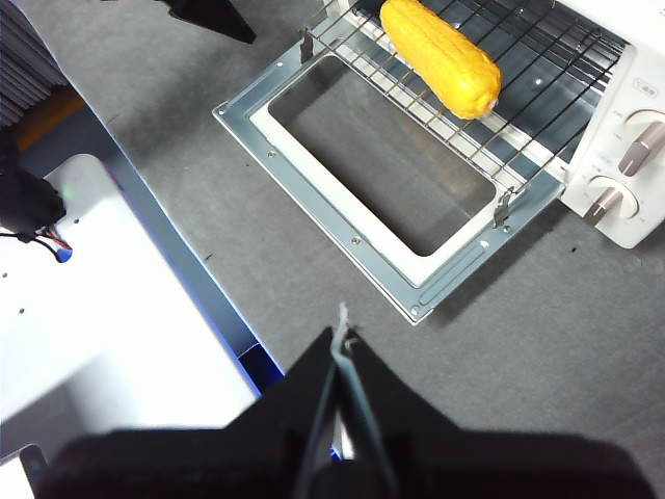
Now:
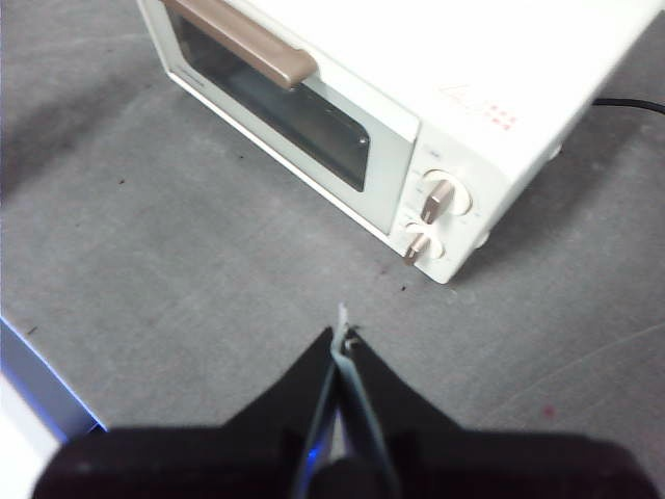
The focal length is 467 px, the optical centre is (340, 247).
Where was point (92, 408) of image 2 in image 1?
[256, 330]
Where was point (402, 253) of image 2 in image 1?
[580, 210]
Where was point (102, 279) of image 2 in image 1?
[267, 215]
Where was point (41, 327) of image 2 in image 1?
[215, 255]
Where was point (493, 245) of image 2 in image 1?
out of view
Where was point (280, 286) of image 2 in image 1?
[433, 236]
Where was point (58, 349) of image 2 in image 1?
[230, 276]
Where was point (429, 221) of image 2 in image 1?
[629, 173]
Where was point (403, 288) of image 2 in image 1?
[573, 249]
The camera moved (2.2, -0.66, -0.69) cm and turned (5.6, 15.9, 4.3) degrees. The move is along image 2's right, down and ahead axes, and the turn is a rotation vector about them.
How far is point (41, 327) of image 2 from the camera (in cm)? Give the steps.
Same point in image 1: (215, 255)
Lens distortion: small
With the camera's turn undone = (215, 255) rotated by (-5.6, -15.9, -4.3) degrees = (62, 321)
Shift in x = 62 − 41 = 21 px
Pixels from centre = 62 − 340 = -278 px
Depth = (focal length × move right − pixels from centre × move ahead) ÷ shift = (467 × 2.2 − (-278) × (-0.69)) ÷ 21 = (1027.4 − 191.82) ÷ 21 = 835.58 ÷ 21 = 39.8 cm
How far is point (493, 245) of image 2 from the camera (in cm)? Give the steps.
Same point in image 1: out of view, so can't triangulate
Estimated depth ≈ 45.9 cm
